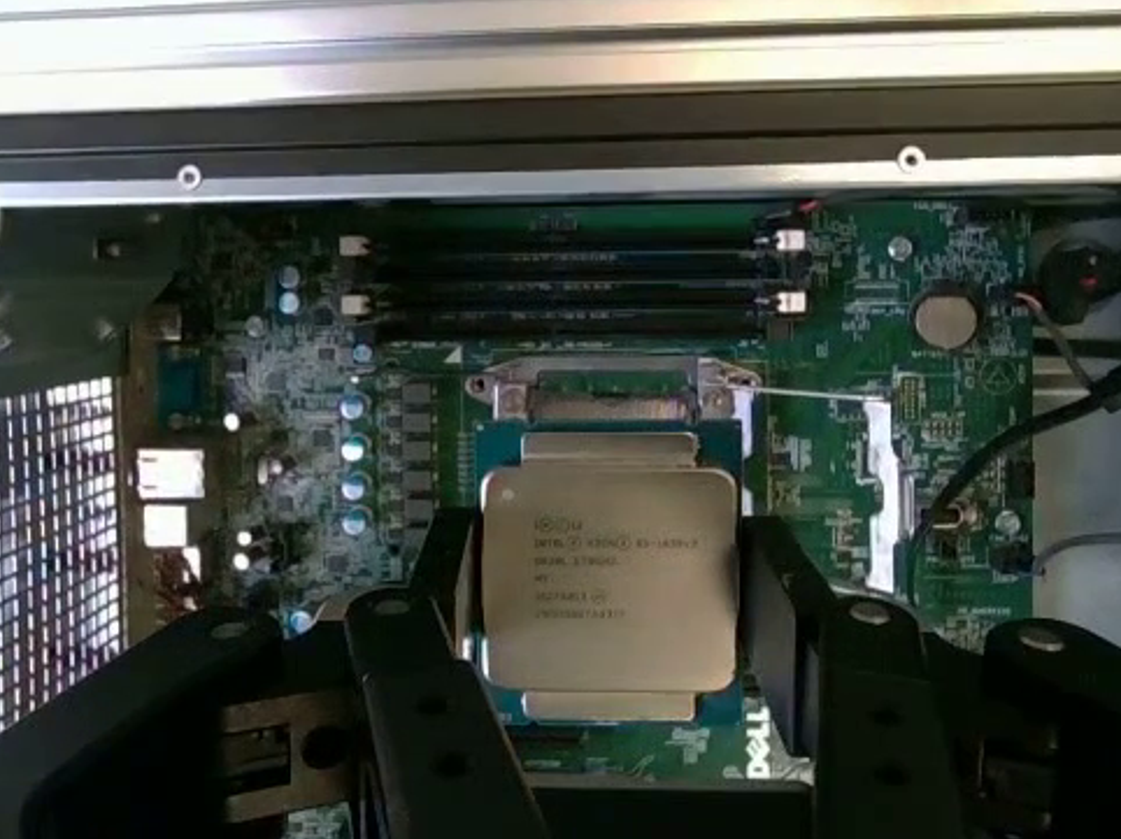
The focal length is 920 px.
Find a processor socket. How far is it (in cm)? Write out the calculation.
Pixel: (610, 561)
Edges: (482, 579), (736, 579)
Apparent span = 736 - 482 = 254 px
Actual span ≈ 3.8 cm
Depth = focal length · actual span / apparent span = 920 · 3.8 / 254 = 13.8 cm
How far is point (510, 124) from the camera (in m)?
0.172
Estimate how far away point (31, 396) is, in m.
0.251
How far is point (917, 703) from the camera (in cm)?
8.2
